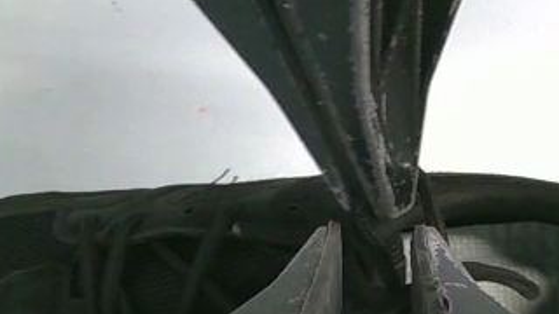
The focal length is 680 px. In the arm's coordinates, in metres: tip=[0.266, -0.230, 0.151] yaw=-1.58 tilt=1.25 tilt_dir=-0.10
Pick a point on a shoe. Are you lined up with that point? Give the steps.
Shoe: at (135, 271)
Where the gripper would land if lowered straight down: (341, 279)
Error right in the picture ≈ -0.055 m
Error up in the picture ≈ 0.004 m
Picture right, in the arm's axes = (cos(yaw), sin(yaw)) = (cos(-1.58), sin(-1.58)) = (-0.009, -1.000)
Picture up, in the arm's axes = (-sin(yaw), cos(yaw)) = (1.000, -0.009)
Move = error right · picture right + error up · picture up = -0.055 · (-0.009, -1.000) + 0.004 · (1.000, -0.009) = (0.004, 0.055) m
New position = tip + move = (0.266, -0.230) + (0.004, 0.055) = (0.270, -0.175) m
Distance to move = √(0.004² + 0.055²) = 0.055 m
Lined up (within 0.02 m)? 0.055 ≥ 0.02, so no
